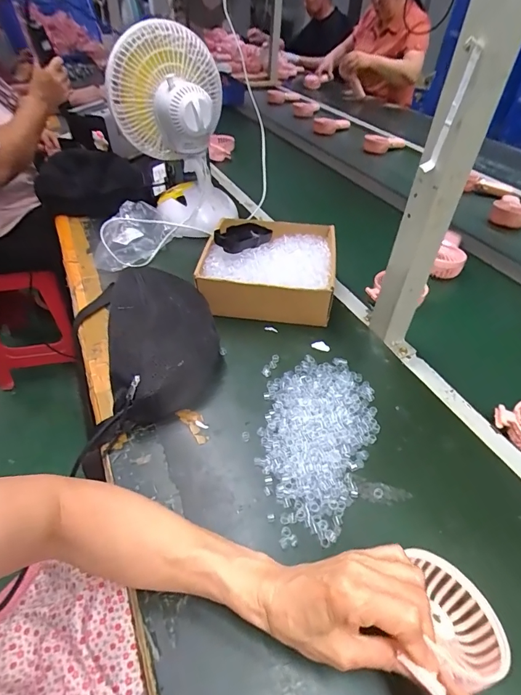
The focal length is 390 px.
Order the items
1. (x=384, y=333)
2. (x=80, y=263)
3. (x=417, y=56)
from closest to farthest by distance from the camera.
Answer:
(x=384, y=333) < (x=80, y=263) < (x=417, y=56)

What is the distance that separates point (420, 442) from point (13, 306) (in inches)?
53.52

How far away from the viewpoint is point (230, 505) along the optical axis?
39.6cm

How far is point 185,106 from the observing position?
64.8 centimetres

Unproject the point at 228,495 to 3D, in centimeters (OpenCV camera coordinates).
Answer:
(-3.3, 15.2, 40.4)

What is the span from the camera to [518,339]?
73.0 centimetres

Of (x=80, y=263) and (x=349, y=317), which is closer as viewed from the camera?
(x=349, y=317)

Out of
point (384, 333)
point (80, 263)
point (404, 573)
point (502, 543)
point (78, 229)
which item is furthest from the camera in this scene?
point (78, 229)

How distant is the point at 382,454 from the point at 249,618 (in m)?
0.222

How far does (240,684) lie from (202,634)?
0.146ft

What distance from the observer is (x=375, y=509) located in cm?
39.9

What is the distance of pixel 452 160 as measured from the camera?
0.422 meters

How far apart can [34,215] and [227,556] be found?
1091 mm

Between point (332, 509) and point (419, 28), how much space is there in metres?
2.193

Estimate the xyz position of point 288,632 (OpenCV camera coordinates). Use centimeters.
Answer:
(2.0, 20.1, 27.8)

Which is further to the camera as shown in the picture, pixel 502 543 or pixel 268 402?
pixel 268 402

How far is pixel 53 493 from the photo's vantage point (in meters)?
0.325

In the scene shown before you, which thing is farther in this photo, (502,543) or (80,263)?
(80,263)

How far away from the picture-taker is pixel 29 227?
1.085 metres

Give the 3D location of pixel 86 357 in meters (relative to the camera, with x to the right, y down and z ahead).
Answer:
(-0.239, 0.014, 0.541)

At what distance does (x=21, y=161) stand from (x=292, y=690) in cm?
117.3

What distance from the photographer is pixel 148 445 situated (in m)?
0.447

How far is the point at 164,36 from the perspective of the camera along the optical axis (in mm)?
687
